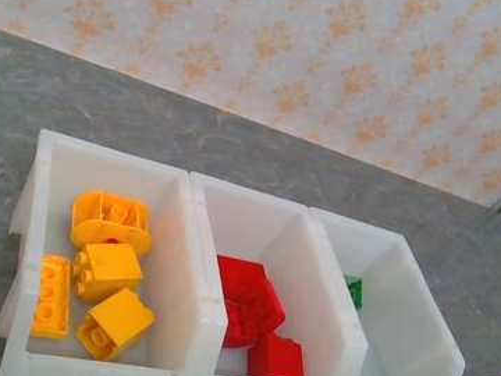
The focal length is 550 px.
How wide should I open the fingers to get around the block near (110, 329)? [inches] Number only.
1.9
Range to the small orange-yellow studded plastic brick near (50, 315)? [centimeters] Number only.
37.0
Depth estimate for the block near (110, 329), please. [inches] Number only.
14.3
